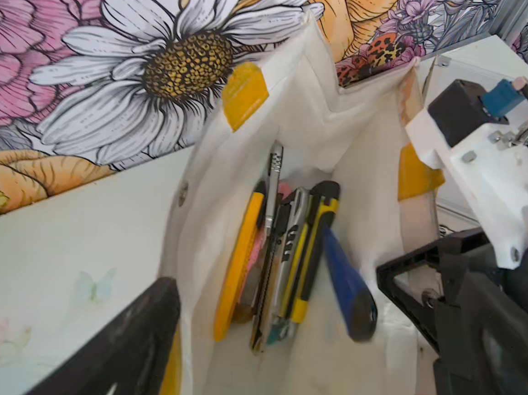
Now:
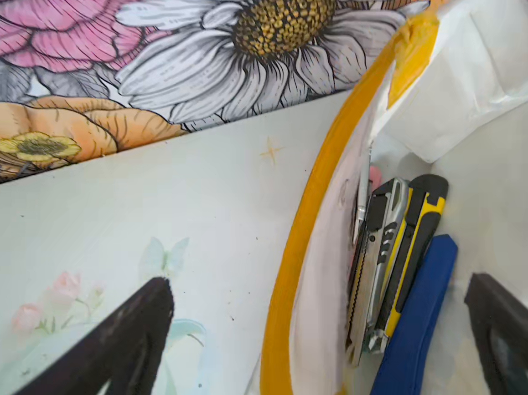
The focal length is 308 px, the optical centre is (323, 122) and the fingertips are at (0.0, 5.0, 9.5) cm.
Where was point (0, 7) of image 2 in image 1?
out of view
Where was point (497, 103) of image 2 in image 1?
[330, 119]
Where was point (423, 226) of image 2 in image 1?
[321, 224]
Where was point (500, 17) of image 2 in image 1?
[318, 57]
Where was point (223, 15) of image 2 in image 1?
[130, 68]
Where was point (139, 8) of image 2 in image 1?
[50, 70]
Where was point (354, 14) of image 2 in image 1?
[251, 56]
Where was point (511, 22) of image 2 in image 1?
[323, 60]
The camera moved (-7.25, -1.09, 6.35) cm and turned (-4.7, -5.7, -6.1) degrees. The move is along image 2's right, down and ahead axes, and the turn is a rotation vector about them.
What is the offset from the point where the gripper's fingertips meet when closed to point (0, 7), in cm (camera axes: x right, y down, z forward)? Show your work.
Match in image 1: out of view, so can't triangulate
Depth by eye ≈ 20.2 cm
Right of the camera ≈ -21.3 cm
Down from the camera ≈ -7.1 cm
Offset = (right, down, depth) - fingertips = (-21.3, -7.1, 20.2) - (0.0, 5.0, 9.5) = (-21.3, -12.1, 10.7) cm
Would closing now pinch that exact spot? no
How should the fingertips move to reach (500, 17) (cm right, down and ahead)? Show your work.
Match in image 1: (318, 57)
Lens distortion: small
Corrected for the turn = (318, 57) rotated by (4.7, 5.7, 6.1) degrees = (357, 31)
Disparity in x = 357 - 500 = -143 px
Pixels from centre = 357 - 323 = 34 px
Depth = (focal length × move right - pixels from centre × move ahead) / disparity = (308 × (-7.25) - 34 × 6.35) / (-143) = (-2233 - 215.9) / (-143) = -2448.9 / (-143) = 17.1 cm
Right of the camera ≈ 9.9 cm
Down from the camera ≈ -5.5 cm
Offset = (right, down, depth) - fingertips = (9.9, -5.5, 17.1) - (0.0, 5.0, 9.5) = (9.9, -10.5, 7.6) cm
Would closing now pinch that exact spot? no
